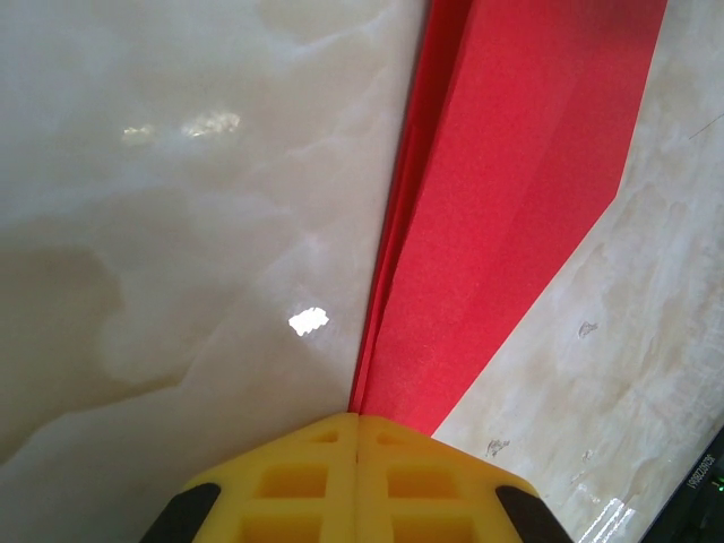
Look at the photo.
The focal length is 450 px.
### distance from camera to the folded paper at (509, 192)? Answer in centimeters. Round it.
The depth is 11 centimeters.

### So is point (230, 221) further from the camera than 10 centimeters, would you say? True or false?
False.

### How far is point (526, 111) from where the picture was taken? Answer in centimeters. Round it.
10 centimeters from the camera.

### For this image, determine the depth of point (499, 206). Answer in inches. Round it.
Looks like 4 inches.

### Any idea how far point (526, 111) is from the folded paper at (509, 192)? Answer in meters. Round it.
The distance is about 0.02 meters.

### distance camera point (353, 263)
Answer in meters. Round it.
Estimated at 0.08 meters.

